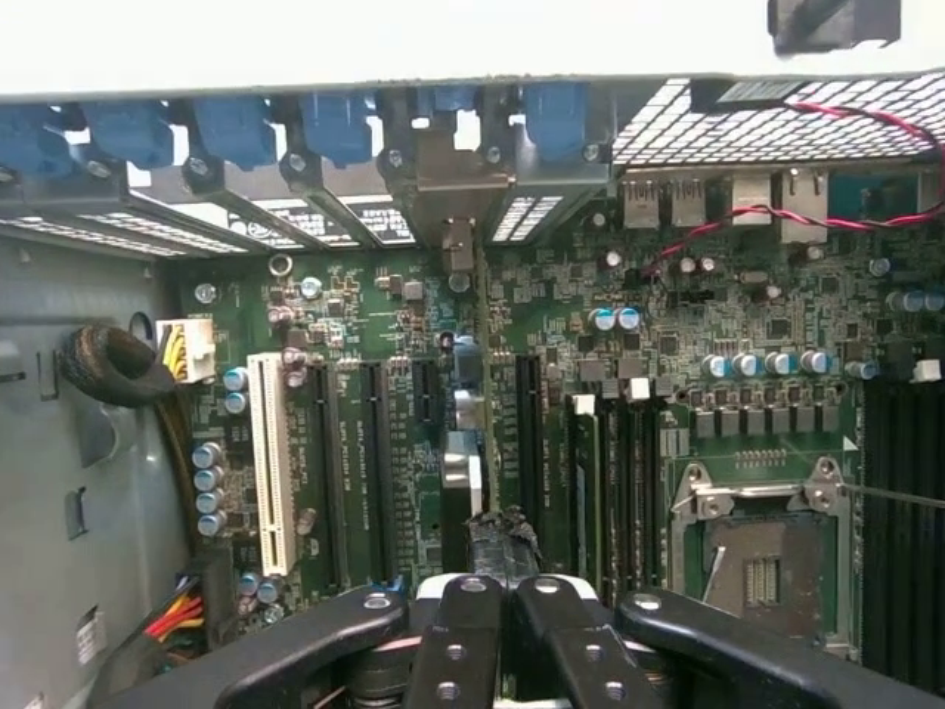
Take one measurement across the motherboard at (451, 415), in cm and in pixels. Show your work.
Actual size ≈ 27.4 cm
Endpoints: (193, 404), (863, 435)
Size in pixels = sqrt((863 - 193)^2 + (435 - 404)^2) = 671 px
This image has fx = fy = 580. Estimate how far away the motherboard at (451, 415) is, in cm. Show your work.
Distance = focal length * actual size / size in pixels = 580 * 27.4 / 671 = 23.7 cm
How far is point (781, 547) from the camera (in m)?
0.240
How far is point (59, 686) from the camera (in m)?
0.164
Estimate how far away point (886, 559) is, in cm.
24.3
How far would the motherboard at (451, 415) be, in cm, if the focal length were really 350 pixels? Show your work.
Distance = focal length * actual size / size in pixels = 350 * 27.4 / 671 = 14.3 cm
